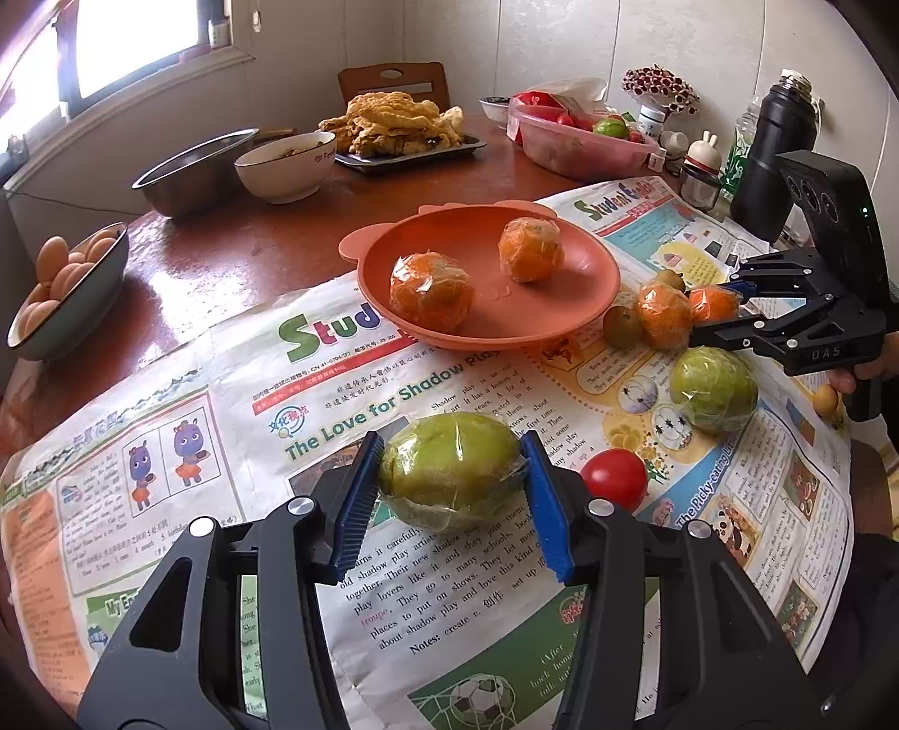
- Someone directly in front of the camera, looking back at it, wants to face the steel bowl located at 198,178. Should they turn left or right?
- Right
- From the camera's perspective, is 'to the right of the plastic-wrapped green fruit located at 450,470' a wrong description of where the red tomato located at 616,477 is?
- No
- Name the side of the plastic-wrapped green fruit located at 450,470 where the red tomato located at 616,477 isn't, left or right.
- Left
